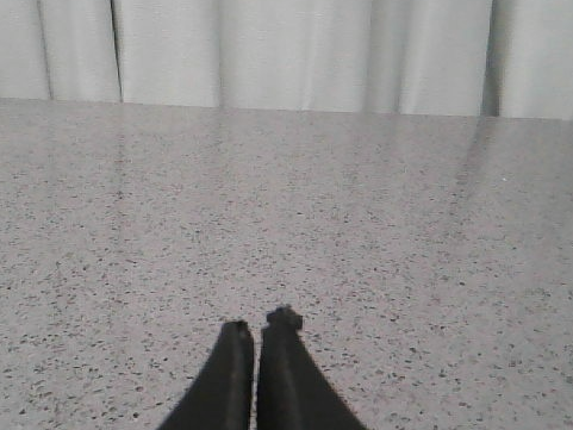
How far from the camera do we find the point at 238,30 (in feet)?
2.02

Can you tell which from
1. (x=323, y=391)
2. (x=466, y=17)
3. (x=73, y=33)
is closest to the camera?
(x=323, y=391)

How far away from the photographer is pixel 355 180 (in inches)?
18.25

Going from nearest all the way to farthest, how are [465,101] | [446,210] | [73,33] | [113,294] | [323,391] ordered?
[323,391] < [113,294] < [446,210] < [73,33] < [465,101]

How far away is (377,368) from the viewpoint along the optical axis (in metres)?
0.26

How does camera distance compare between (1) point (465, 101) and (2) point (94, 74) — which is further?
(1) point (465, 101)

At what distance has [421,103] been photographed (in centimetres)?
65.3

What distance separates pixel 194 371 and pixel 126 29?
0.43 m

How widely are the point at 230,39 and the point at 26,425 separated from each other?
0.49 metres

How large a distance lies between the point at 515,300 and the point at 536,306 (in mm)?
10

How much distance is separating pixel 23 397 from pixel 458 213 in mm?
301

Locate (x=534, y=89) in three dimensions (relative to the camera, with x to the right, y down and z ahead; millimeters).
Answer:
(272, -138, 661)

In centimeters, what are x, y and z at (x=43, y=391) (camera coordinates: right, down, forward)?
(-9.4, 6.8, 22.8)

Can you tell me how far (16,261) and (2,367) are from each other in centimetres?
8.9

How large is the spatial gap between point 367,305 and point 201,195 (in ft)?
0.53

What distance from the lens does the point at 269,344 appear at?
4.04 inches

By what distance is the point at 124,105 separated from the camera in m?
0.61

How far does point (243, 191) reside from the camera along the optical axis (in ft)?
1.40

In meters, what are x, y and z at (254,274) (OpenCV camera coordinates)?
(-0.018, 0.032, 0.320)

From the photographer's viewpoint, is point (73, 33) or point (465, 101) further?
point (465, 101)

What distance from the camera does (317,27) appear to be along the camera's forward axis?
0.59 m

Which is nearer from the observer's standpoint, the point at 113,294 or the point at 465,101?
the point at 113,294

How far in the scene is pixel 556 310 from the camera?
312mm
